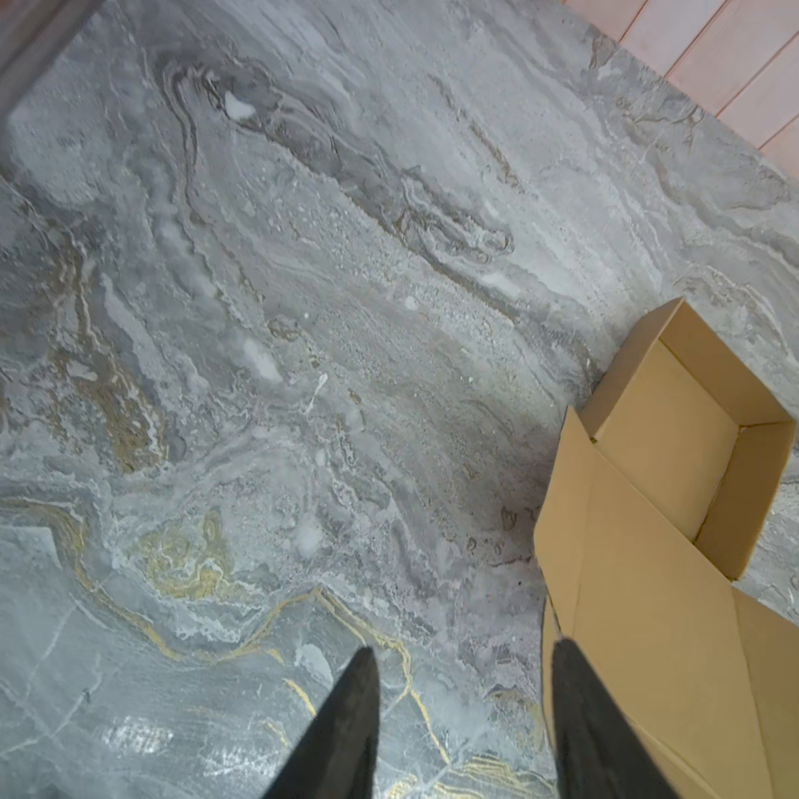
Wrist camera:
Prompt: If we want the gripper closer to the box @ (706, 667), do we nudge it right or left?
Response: Right

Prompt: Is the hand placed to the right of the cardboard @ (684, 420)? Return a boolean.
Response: False

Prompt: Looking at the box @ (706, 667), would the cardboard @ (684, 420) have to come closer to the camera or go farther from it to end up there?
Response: Closer

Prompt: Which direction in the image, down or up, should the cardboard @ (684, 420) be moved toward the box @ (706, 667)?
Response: Down

